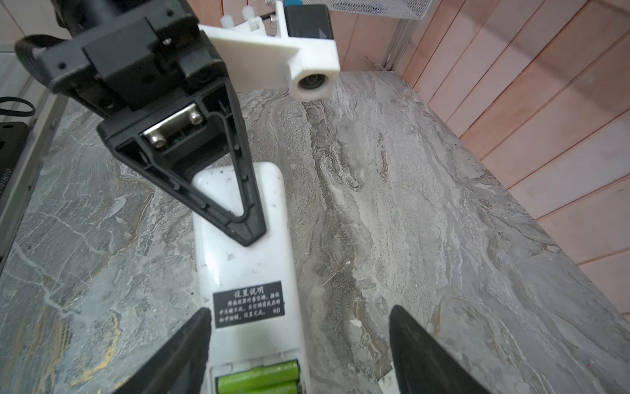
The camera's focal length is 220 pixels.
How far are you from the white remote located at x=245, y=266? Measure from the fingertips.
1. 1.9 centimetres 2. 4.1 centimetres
2.
